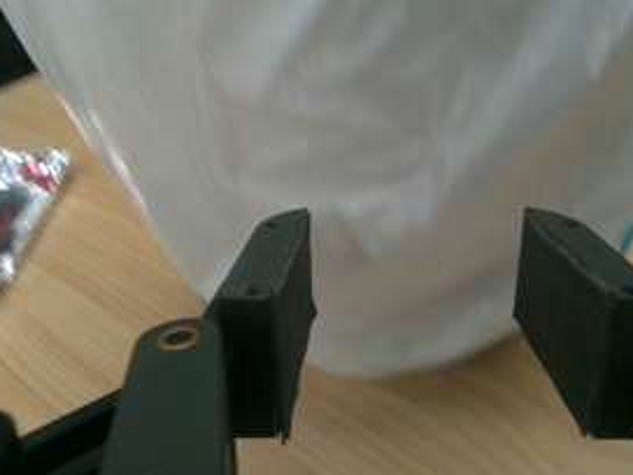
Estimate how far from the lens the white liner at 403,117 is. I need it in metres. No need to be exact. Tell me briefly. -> 0.10m.
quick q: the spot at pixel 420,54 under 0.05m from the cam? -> no
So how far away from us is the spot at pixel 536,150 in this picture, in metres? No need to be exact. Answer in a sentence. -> That's 0.11m.
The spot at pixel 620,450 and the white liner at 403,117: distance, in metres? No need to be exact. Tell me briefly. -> Somewhere around 0.16m.
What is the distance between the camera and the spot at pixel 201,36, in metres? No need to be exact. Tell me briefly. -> 0.10m, roughly.
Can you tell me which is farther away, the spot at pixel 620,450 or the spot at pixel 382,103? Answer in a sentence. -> That would be the spot at pixel 620,450.
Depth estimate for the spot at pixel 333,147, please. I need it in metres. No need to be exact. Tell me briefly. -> Around 0.11m.
